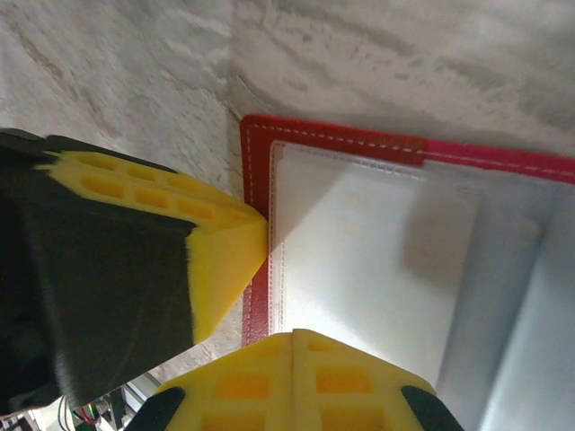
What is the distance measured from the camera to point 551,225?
0.07m

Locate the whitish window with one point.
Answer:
(359, 260)

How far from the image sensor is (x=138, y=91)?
0.473 ft

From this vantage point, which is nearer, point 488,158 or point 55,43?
point 488,158

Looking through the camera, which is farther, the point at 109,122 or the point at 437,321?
the point at 109,122

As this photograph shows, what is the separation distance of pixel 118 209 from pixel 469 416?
0.10 m

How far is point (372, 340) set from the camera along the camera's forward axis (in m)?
0.10

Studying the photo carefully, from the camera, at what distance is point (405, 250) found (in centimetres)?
8.8

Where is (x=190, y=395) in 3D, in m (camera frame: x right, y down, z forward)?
(-0.017, 0.032, 0.061)

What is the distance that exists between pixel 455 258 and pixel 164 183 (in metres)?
0.08

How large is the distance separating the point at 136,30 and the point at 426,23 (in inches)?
4.33

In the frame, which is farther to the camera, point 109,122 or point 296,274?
point 109,122

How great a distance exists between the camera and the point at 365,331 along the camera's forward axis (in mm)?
103

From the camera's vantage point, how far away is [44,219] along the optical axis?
0.225 feet

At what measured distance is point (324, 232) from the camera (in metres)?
0.10

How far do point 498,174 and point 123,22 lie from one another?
0.14 meters

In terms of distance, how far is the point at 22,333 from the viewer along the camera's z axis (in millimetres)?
84

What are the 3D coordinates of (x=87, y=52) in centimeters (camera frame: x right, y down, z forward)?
(-9.2, -7.5, 15.9)
